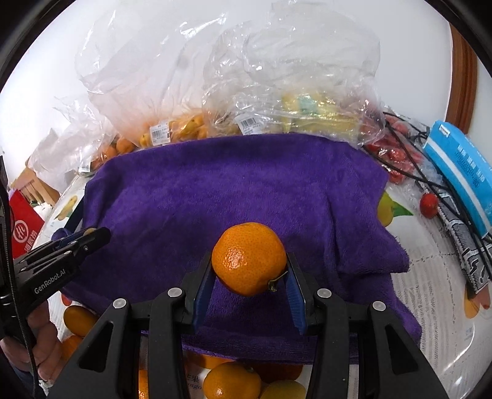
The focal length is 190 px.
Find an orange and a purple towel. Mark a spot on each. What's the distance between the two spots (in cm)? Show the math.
Orange: pixel (248, 255), depth ≈ 9.0 cm
Purple towel: pixel (166, 203), depth ≈ 19.9 cm
Gap in the image plane ≈ 9.7 cm
Depth gap = 19.9 - 9.0 = 10.9 cm
Distance = √(gap in the image plane² + depth gap²) = √(9.7² + 10.9²) = 14.6 cm
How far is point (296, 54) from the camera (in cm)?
13.2
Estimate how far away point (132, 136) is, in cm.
28.6
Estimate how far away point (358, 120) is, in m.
0.153
